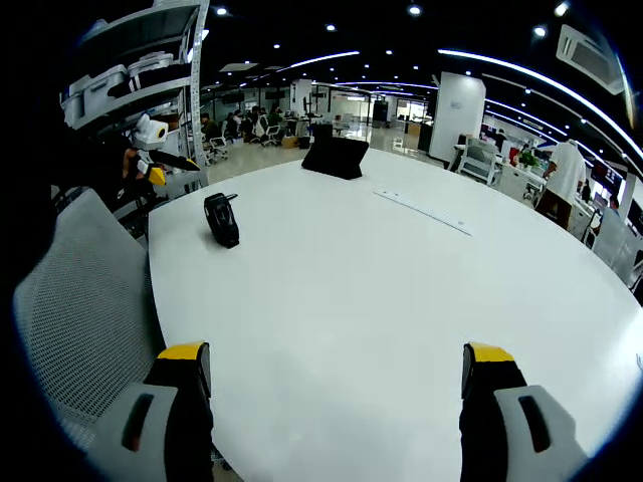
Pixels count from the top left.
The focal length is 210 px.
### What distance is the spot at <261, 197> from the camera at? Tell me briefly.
The camera sees the spot at <261, 197> at a depth of 54.8 cm.

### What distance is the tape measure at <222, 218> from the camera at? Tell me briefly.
The camera sees the tape measure at <222, 218> at a depth of 34.6 cm.

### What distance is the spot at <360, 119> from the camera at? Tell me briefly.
The camera sees the spot at <360, 119> at a depth of 531.1 cm.

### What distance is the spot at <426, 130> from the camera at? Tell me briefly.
The camera sees the spot at <426, 130> at a depth of 459.6 cm.

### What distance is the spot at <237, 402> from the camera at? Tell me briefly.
The camera sees the spot at <237, 402> at a depth of 16.0 cm.

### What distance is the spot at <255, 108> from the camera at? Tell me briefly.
The camera sees the spot at <255, 108> at a depth of 482.7 cm.

